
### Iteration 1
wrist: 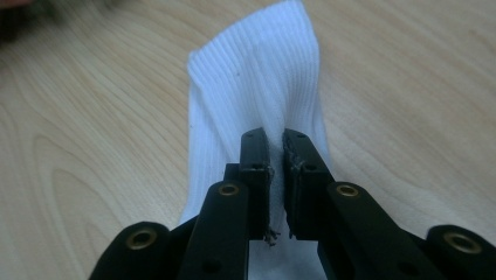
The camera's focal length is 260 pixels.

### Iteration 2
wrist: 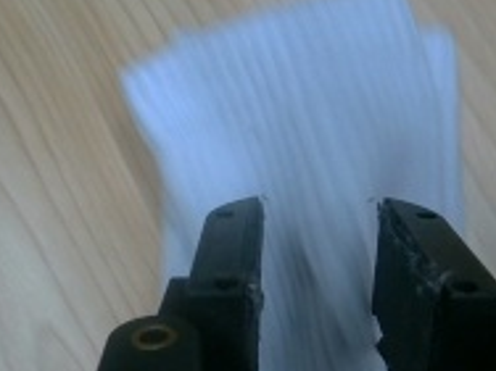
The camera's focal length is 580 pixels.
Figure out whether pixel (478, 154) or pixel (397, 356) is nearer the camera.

pixel (397, 356)

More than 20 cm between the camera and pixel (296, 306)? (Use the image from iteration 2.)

no

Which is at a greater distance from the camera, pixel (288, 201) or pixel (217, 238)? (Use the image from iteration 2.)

pixel (288, 201)

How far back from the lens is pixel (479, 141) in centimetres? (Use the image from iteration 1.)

about 12.5 cm

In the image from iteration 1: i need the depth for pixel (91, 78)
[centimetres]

about 16.4 cm

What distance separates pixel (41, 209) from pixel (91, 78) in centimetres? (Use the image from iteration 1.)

about 8.3 cm

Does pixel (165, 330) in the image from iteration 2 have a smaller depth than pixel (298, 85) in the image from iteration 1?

yes

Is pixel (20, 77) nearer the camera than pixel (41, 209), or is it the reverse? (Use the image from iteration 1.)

pixel (41, 209)

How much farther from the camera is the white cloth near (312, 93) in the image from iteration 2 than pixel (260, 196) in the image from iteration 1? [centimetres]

5.7 cm

